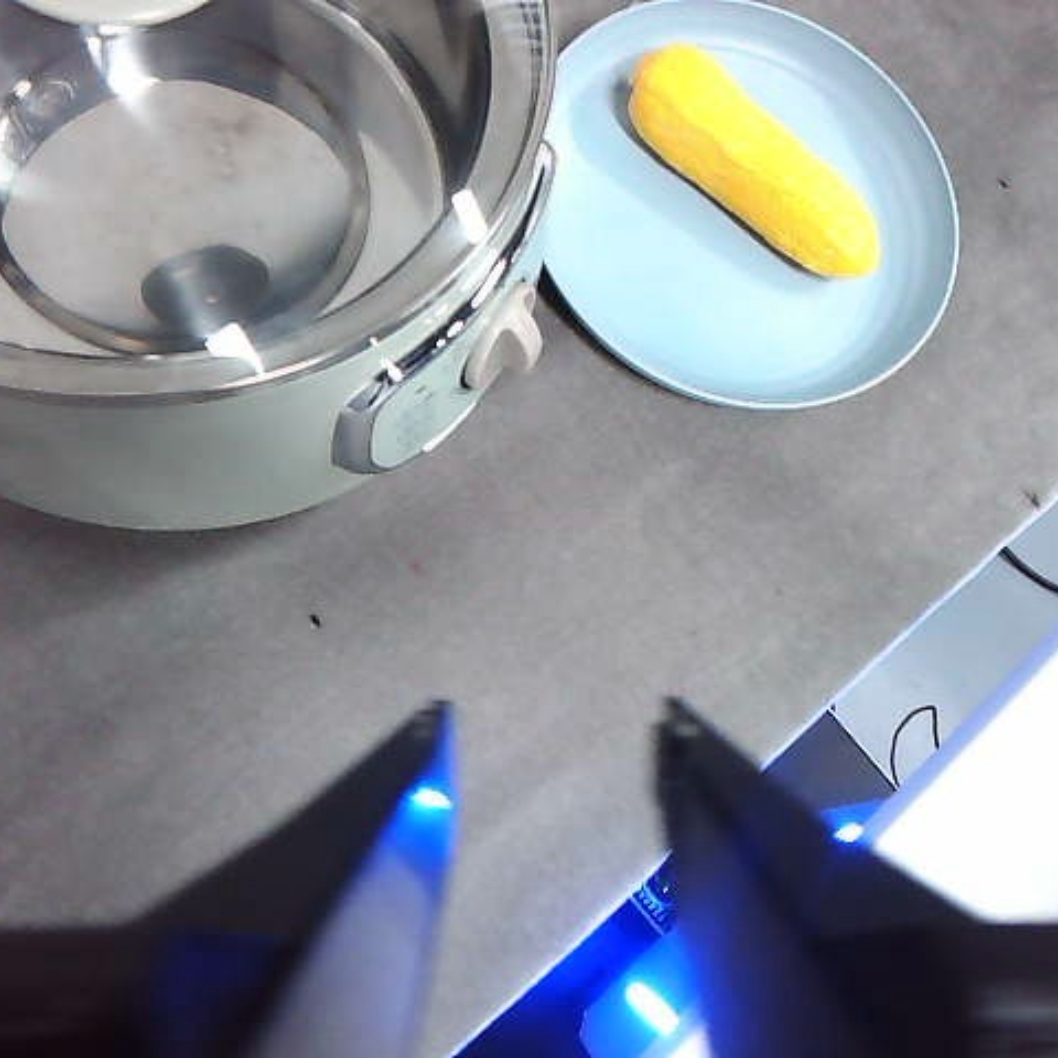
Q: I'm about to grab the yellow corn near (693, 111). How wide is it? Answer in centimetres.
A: 4.2 centimetres.
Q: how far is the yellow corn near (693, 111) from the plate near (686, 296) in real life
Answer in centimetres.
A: 8.0 centimetres.
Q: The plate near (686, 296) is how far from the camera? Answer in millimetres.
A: 437 millimetres.
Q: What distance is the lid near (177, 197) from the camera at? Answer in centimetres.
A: 38.2 centimetres.
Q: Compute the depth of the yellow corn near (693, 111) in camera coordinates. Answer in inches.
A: 17.1 inches.
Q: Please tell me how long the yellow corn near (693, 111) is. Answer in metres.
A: 0.134 metres.
